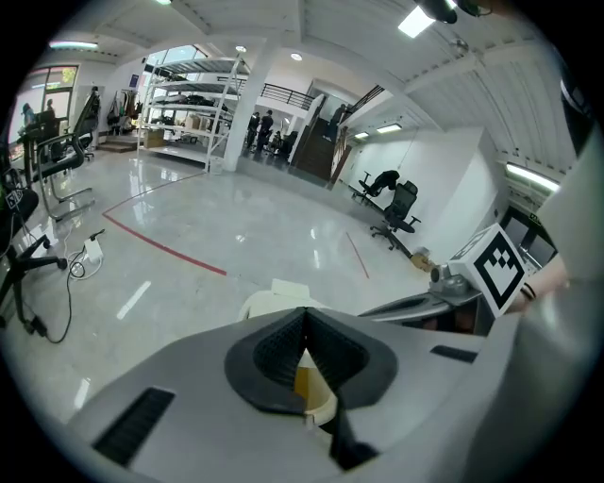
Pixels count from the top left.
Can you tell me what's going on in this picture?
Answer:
A fisheye view from a gripper shows a bright, open indoor workspace with a shiny floor marked with red lines, office chairs, tall white shelving and a few people in the background.
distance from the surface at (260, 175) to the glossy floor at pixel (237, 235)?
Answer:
roughly 1.93 meters
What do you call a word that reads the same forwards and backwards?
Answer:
A palindrome.
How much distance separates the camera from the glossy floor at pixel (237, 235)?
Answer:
roughly 1.04 meters
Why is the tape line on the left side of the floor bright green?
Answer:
It's actually red.
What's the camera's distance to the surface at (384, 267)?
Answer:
roughly 1.56 meters
